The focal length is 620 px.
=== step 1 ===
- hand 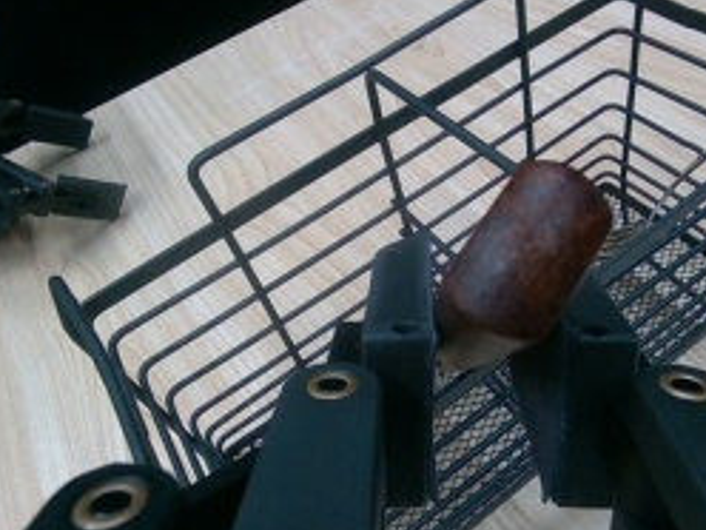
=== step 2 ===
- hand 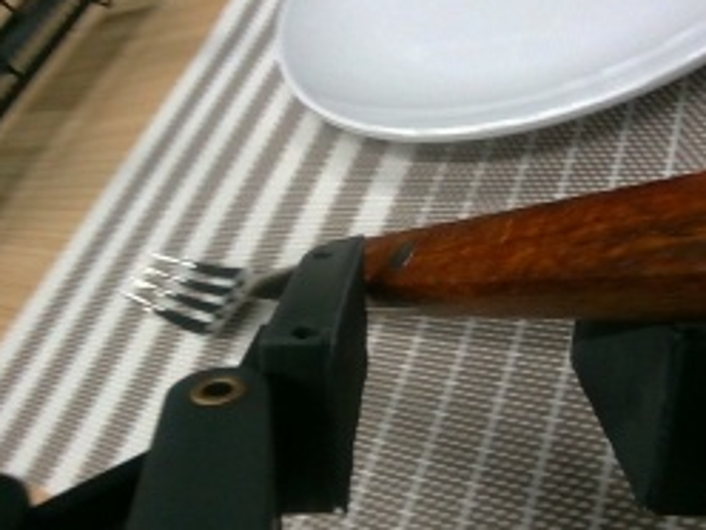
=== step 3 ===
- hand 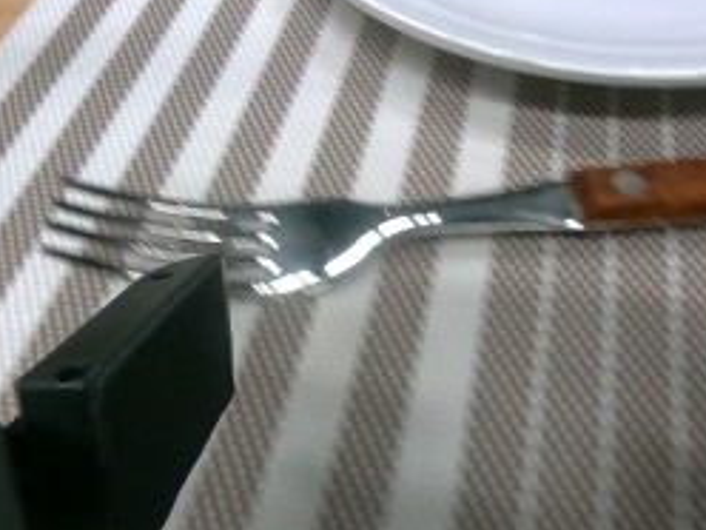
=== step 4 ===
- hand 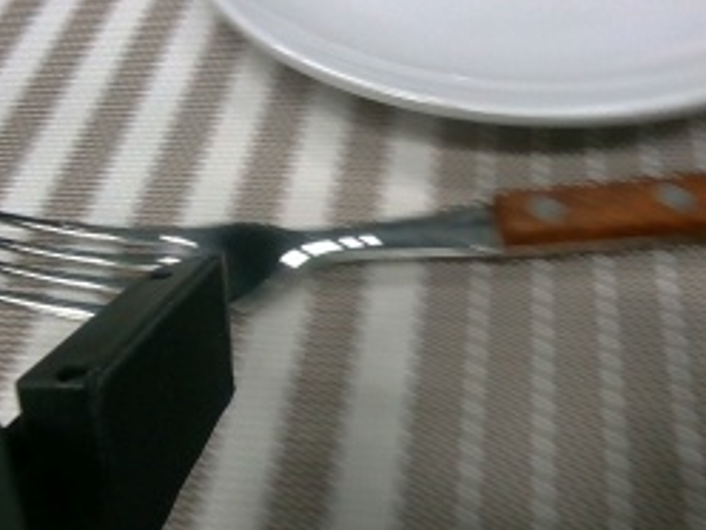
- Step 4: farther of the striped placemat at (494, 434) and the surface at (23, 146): the surface at (23, 146)
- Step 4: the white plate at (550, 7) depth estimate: 0.166 m
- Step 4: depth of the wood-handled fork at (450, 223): 0.128 m
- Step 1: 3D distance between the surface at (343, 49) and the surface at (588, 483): 0.433 m
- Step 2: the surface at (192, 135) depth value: 0.268 m
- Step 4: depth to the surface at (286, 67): 0.170 m
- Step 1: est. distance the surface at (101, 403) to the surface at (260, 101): 0.236 m
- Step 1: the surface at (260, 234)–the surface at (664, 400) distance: 0.311 m
